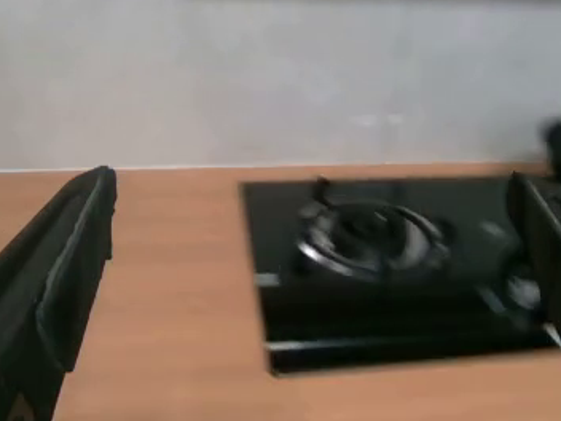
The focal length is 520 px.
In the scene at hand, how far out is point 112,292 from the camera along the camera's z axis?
58.4 centimetres

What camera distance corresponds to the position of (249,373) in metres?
0.495

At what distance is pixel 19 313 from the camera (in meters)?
0.078

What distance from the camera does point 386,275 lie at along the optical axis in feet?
2.064

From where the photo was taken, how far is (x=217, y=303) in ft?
1.888

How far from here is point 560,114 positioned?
94.8cm

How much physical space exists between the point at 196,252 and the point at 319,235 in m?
0.159

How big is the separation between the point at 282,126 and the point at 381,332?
1.436 ft

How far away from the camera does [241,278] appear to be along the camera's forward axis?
0.614m

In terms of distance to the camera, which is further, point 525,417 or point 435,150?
point 435,150

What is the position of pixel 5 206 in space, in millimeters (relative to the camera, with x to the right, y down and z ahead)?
(-398, -6, 750)

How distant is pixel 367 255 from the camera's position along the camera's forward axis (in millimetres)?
653

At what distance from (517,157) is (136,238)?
2.357ft

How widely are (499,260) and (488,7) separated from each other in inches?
16.53

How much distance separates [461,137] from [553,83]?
0.180m

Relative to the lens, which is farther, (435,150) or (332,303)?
(435,150)

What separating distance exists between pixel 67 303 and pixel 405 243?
2.046ft

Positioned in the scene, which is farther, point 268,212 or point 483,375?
point 268,212

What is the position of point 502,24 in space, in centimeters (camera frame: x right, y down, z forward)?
(36.0, -30.2, 84.0)

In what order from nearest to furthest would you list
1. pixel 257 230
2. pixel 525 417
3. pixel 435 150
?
pixel 525 417
pixel 257 230
pixel 435 150

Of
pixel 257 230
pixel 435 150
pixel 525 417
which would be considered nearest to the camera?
pixel 525 417

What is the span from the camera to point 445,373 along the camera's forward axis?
50.2cm

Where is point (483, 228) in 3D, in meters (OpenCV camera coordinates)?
(0.282, 0.025, 0.730)
